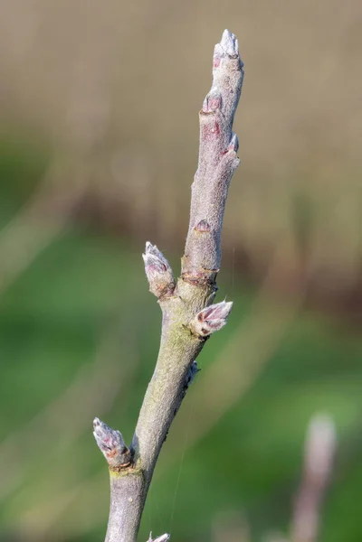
How much is the width of the branch at <314, 478>? 6 mm
What's the distance from my viewpoint to the branch at <314, 478>? 270 mm
